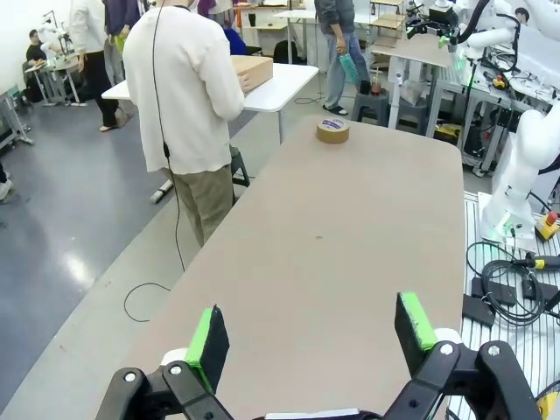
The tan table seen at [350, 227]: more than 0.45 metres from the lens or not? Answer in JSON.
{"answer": true}
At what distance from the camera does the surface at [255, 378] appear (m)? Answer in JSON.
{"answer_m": 0.506}
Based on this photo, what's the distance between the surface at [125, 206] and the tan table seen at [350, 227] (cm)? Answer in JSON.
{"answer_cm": 190.0}
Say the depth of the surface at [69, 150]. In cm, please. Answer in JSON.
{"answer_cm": 282.4}
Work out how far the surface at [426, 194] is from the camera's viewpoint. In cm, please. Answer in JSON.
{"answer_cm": 82.2}
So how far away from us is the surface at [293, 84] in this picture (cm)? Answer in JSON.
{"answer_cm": 144.3}
